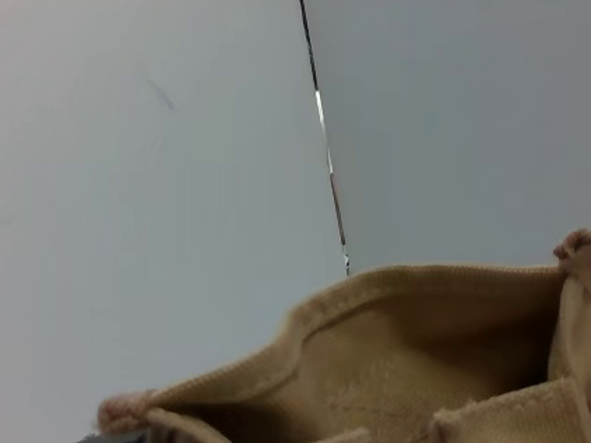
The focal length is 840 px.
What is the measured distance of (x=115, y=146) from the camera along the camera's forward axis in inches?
30.34

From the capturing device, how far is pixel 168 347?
0.78m

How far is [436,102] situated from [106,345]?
0.36m

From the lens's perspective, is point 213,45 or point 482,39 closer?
point 482,39

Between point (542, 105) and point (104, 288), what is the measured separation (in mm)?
410

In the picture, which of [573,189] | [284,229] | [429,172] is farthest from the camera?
[284,229]

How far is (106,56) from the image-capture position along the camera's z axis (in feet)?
2.53

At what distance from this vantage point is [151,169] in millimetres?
784

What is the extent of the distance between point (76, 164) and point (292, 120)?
216 millimetres

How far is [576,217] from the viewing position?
57.5 centimetres

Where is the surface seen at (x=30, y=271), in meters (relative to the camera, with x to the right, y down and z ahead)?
(-0.229, 0.044, 0.736)

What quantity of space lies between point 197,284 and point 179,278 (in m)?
0.02

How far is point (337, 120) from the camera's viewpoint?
827 millimetres

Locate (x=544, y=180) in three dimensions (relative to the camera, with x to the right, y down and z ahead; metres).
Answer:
(0.176, -0.029, 0.597)

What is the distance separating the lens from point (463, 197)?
26.75 inches

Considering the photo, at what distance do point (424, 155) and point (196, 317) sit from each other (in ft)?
0.86

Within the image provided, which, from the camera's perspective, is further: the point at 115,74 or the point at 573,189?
the point at 115,74

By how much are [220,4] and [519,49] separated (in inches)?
12.86

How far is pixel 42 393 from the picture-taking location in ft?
2.42

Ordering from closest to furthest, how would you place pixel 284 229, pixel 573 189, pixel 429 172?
pixel 573 189 → pixel 429 172 → pixel 284 229

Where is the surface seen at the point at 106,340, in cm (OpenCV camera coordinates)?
(-16.9, 10.7, 76.1)

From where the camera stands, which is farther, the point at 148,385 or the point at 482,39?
the point at 148,385

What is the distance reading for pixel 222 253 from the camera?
31.84 inches
